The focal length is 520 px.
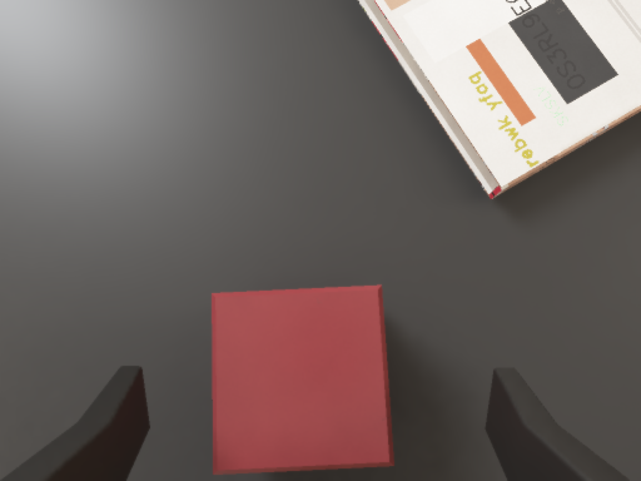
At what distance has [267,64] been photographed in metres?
0.209

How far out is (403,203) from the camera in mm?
198

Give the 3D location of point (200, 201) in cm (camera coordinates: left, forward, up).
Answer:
(4.5, 19.9, 1.5)

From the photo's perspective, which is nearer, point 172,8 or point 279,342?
point 279,342

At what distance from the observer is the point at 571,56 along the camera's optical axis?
0.637ft

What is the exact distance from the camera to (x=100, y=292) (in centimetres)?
19.2

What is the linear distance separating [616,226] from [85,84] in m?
0.213

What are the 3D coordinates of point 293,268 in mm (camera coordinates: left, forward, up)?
(10, 194, -10)

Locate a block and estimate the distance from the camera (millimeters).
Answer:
[299,380], 140 millimeters

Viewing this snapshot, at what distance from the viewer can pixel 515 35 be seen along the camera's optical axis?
7.71 inches

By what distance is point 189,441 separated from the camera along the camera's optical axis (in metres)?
0.182

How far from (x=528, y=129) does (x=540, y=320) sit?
0.069m

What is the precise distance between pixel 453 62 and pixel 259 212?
0.091 m

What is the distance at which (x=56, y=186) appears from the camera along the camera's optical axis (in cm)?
20.0

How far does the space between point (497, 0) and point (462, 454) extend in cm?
16.7

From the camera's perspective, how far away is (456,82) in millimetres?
192

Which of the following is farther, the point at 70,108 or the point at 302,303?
the point at 70,108

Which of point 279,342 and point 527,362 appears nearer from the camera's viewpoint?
point 279,342
